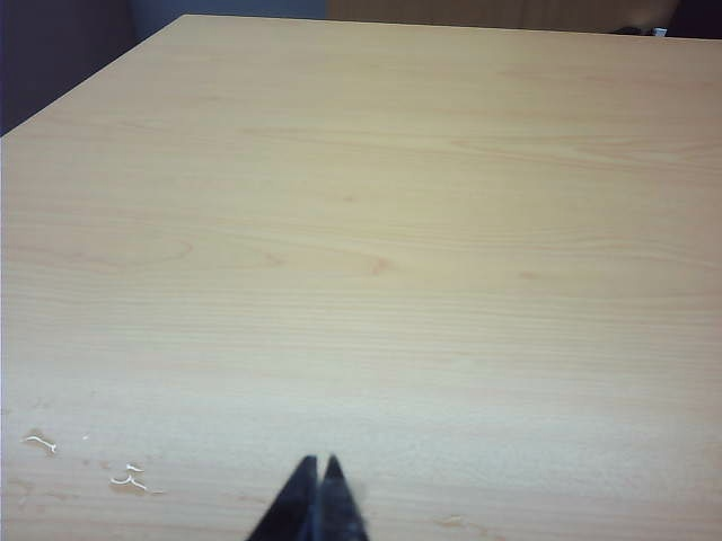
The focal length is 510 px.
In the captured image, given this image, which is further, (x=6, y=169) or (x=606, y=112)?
(x=606, y=112)

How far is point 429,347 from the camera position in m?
0.28

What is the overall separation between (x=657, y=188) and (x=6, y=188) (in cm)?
51.8

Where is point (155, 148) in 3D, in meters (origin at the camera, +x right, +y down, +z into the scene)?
(-0.192, -0.111, 0.459)

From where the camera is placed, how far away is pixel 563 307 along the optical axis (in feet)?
1.01

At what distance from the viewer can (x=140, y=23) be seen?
2086 millimetres

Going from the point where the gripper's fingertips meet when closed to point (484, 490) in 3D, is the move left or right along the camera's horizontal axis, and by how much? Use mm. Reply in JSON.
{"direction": "right", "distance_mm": 57}

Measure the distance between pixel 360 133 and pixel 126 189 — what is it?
0.704ft

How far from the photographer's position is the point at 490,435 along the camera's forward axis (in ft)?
0.78

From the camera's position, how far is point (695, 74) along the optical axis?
653mm

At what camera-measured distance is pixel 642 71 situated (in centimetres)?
65.6

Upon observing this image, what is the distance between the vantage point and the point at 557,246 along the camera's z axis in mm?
355

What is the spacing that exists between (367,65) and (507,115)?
0.702 feet

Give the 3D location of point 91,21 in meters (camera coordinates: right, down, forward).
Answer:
(-0.983, -0.883, 1.811)

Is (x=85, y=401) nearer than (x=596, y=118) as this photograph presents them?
Yes

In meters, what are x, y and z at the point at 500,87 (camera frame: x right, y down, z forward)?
(0.151, -0.216, 0.599)

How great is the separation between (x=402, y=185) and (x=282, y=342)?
19.0cm

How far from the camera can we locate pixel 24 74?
1483 millimetres

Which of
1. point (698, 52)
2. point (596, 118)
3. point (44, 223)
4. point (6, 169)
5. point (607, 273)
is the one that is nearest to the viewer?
point (607, 273)

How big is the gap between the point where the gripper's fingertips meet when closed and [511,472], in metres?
0.15

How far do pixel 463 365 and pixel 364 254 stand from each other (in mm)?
110

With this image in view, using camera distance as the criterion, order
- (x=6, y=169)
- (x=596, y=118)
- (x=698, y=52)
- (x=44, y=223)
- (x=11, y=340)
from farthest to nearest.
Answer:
(x=698, y=52)
(x=596, y=118)
(x=6, y=169)
(x=44, y=223)
(x=11, y=340)

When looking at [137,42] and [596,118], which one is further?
[137,42]

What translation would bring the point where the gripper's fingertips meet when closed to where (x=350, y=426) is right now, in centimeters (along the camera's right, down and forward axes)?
(0.0, 3.5, 14.5)

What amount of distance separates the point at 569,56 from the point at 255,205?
53.1 cm

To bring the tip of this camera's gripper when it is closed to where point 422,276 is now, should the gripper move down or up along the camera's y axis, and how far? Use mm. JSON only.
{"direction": "up", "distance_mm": 35}

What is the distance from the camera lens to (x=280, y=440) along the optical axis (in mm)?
234
